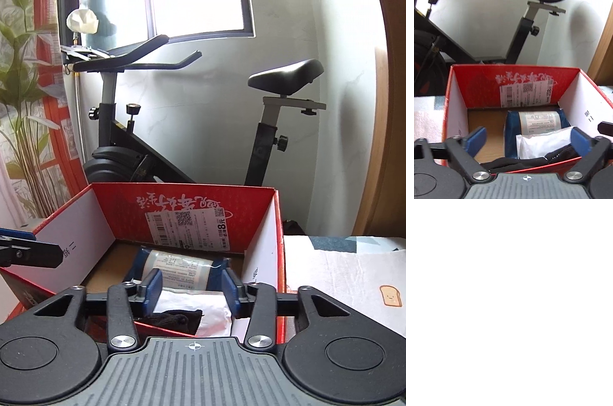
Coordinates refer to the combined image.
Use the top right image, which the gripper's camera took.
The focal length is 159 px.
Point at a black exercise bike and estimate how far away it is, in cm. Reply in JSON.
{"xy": [450, 43], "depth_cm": 67.6}
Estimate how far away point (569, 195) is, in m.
0.047
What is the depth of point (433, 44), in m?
0.624
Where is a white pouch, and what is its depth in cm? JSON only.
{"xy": [543, 141], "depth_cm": 30.5}
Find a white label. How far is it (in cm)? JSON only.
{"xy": [541, 120], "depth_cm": 33.3}
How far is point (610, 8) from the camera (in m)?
0.530
